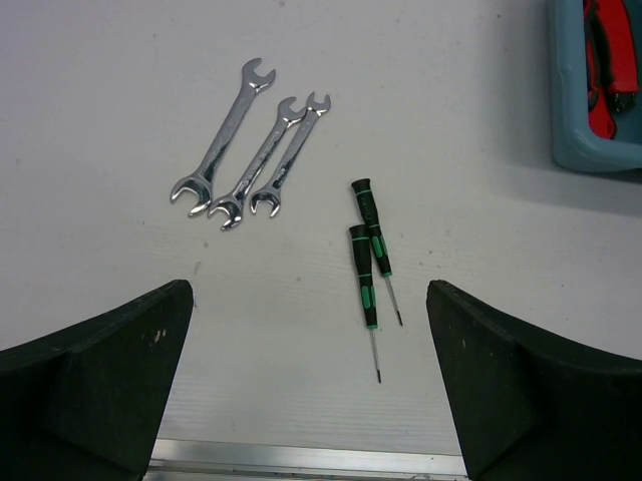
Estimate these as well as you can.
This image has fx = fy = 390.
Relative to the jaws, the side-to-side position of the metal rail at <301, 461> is 1.3cm to the left.
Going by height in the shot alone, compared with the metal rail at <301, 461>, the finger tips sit higher.
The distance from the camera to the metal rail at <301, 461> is 33.5cm.
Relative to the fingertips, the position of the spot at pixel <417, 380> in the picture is lower.
